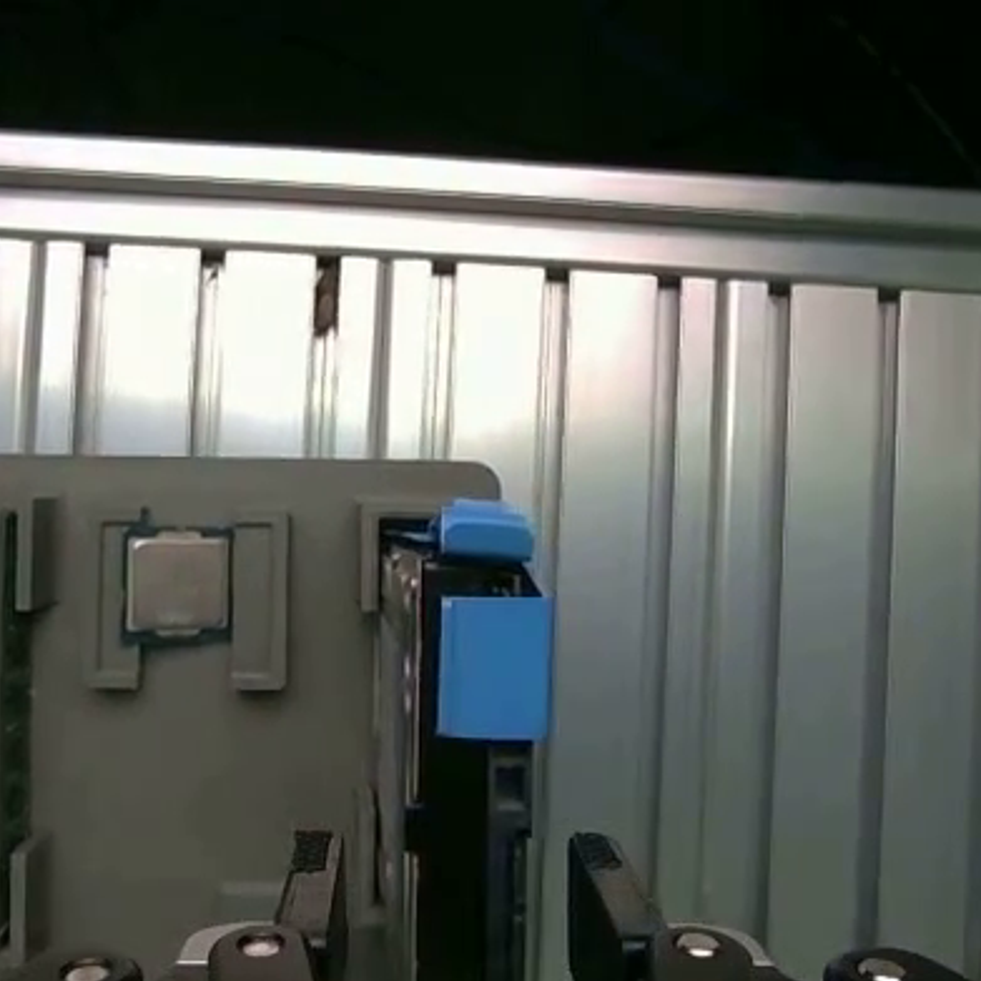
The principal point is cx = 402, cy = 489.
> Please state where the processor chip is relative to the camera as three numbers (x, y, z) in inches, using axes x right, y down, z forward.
-2.8, 1.2, 12.7
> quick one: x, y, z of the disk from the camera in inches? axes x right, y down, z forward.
0.5, 1.2, 7.1
